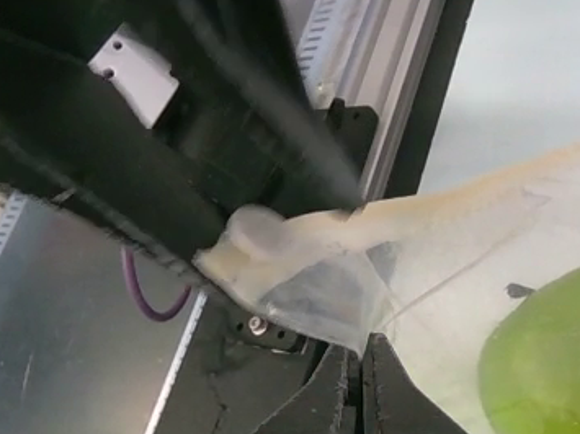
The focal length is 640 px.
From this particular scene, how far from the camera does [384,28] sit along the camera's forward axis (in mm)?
545

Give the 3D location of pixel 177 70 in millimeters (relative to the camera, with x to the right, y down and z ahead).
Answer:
(-20, -26, 120)

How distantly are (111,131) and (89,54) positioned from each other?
1.06 inches

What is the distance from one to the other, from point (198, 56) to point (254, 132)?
0.67 inches

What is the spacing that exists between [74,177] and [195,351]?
0.384 m

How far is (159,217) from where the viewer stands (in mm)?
135

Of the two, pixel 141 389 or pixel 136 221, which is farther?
pixel 141 389

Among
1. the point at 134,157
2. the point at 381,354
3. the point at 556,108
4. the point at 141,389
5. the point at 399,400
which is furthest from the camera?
the point at 141,389

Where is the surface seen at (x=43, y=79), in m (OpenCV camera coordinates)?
(-0.049, -0.027, 0.137)

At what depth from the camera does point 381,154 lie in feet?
1.566

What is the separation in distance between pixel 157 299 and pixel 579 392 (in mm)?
423

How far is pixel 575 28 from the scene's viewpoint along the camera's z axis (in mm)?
432

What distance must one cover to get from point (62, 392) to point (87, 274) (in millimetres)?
117

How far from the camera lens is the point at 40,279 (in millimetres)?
683

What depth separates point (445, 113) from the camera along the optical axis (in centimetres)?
46.6

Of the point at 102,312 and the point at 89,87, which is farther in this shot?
the point at 102,312

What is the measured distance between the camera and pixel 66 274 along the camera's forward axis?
0.660 metres

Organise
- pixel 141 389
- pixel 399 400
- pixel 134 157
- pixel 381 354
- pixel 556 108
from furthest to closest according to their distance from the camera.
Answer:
pixel 141 389 > pixel 556 108 > pixel 134 157 > pixel 381 354 > pixel 399 400

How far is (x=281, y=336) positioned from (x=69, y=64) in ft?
1.069

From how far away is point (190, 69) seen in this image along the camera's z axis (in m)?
0.120

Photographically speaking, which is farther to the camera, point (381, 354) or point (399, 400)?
point (381, 354)

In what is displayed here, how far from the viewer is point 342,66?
0.552 m

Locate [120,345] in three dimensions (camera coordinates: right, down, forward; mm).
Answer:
(-144, 110, 560)
